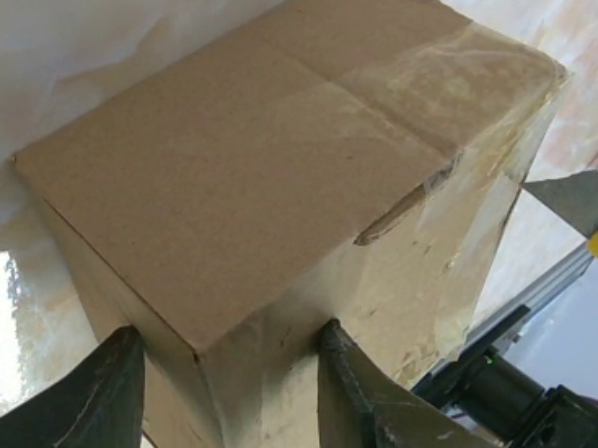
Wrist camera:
Give the depth of the point at <347, 313> relative to the camera. Use a full sentence. In camera coordinates, the point at <347, 313> has a depth of 0.137 meters.
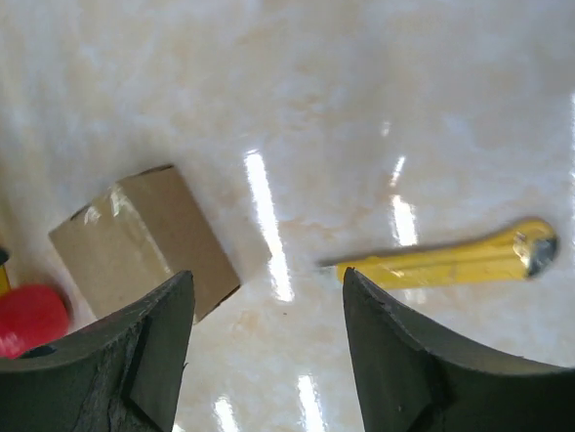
Give the depth of the point at <446, 430> relative to the camera. Use a full sentence. In camera coordinates, the point at <446, 430> has a depth of 0.061 meters.
